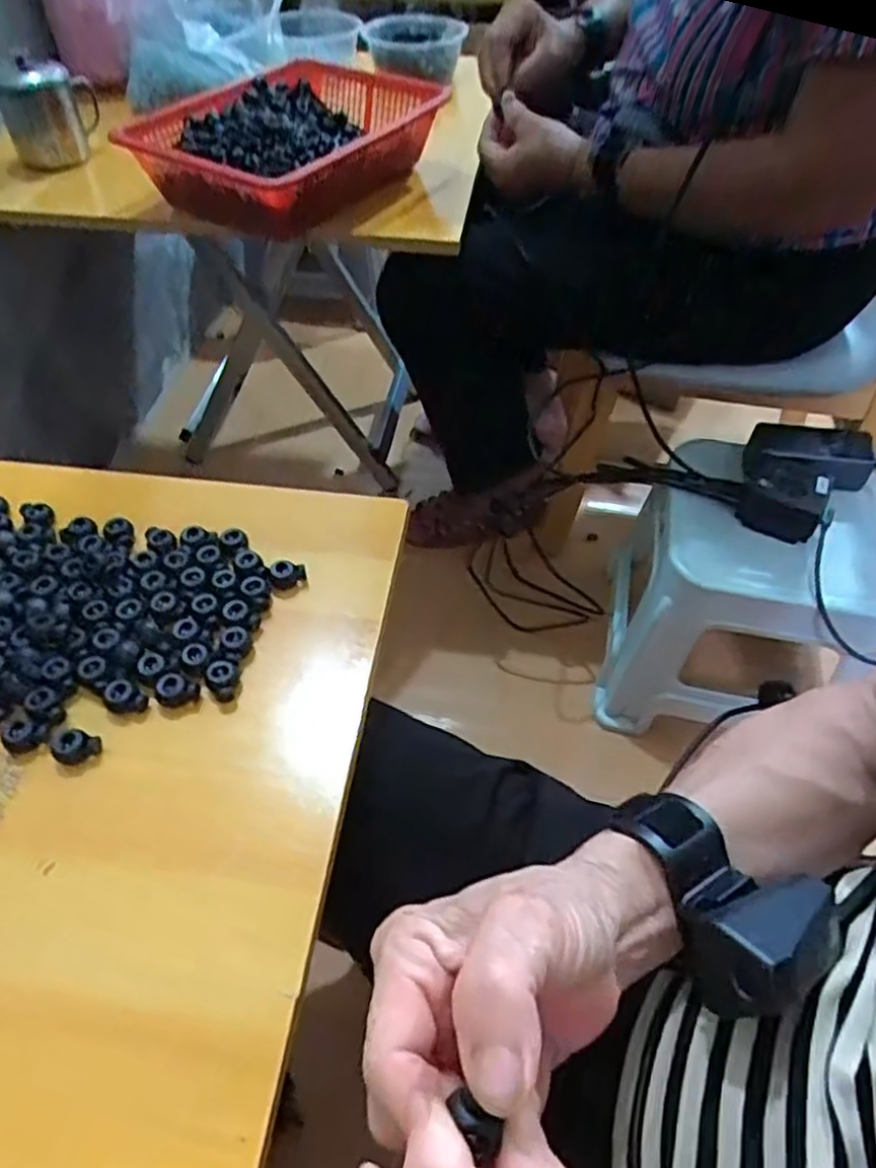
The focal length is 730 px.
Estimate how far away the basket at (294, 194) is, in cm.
80.6
